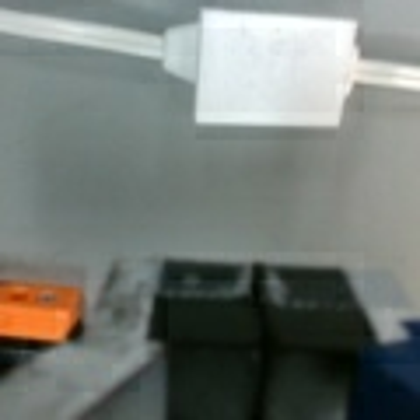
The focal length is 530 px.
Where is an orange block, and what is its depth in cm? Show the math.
Pixel: (43, 313)
Edge pixels: (42, 285), (42, 341)
Size in pixels = 341 - 285 = 56 px
Physical size ~ 2.1 cm
Depth = focal length * physical size / size in pixels = 530 * 2.1 / 56 = 19.9 cm
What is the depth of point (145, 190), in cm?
19.1
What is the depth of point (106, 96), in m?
0.18
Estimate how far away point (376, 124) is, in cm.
18.0
